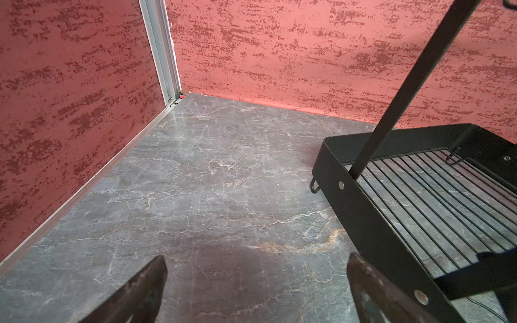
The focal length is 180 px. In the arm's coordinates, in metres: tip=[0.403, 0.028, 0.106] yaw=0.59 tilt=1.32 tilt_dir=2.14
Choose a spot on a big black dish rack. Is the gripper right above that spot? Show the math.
Big black dish rack: at (419, 189)
Going straight down, the gripper lands at: (246, 312)
Offset right in the image ~ 0.255 m
Offset up in the image ~ 0.138 m
Image right, in the arm's axes = (cos(yaw), sin(yaw)) = (cos(0.59), sin(0.59)) = (0.831, 0.556)
Image up, in the arm's axes = (-sin(yaw), cos(yaw)) = (-0.556, 0.831)
Move = offset right * image right + offset up * image up = 0.255 * (0.831, 0.556) + 0.138 * (-0.556, 0.831) = (0.135, 0.256) m
Goal = tip + move = (0.403, 0.028) + (0.135, 0.256) = (0.538, 0.284) m
Distance to move = sqrt(0.135**2 + 0.256**2) = 0.289 m
Lined up (within 0.02 m)? 0.289 >= 0.02, so no
